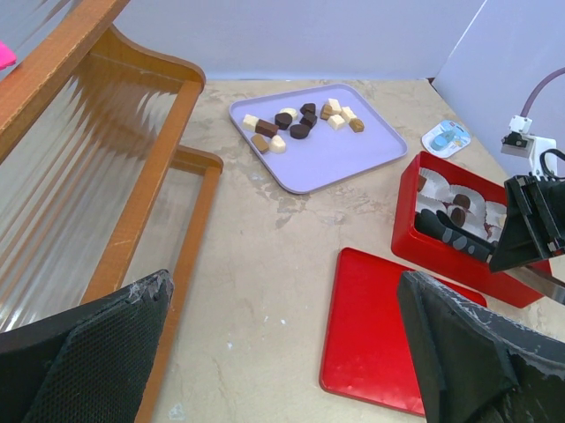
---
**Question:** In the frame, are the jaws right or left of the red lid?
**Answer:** left

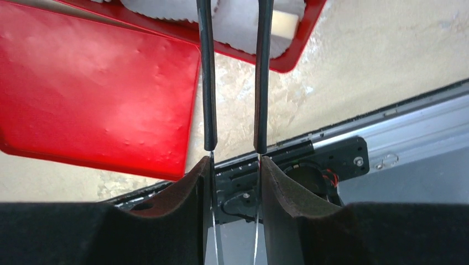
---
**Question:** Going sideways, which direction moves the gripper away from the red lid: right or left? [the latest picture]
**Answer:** right

